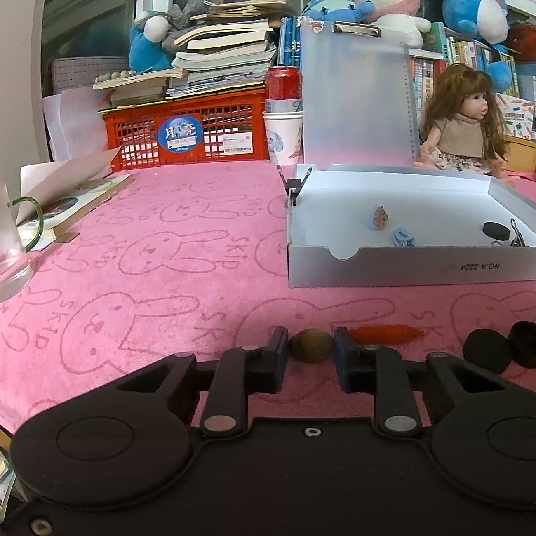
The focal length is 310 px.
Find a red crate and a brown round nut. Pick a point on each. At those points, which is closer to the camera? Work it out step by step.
Red crate: at (182, 132), depth ≈ 56.6 cm
Brown round nut: at (311, 346), depth ≈ 16.4 cm
Comparison: 16.4 < 56.6
Closer: brown round nut
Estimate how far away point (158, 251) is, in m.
0.27
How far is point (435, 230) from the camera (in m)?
0.31
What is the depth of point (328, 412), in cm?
14.0
